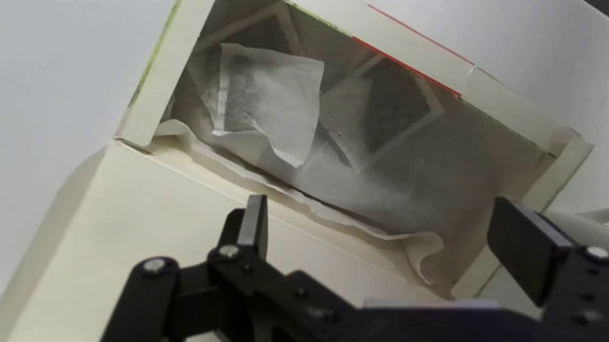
The camera depth at the loose paper located at (427, 245) is thirty centimetres.
The camera depth at the teabags located at (275, 98) is twenty-nine centimetres.
The camera depth at point (473, 48) is thirty-six centimetres.
The camera depth at point (310, 166) is thirty-one centimetres.
The camera depth at point (414, 98) is thirty-one centimetres.
The camera depth at point (75, 177) is twenty-three centimetres.
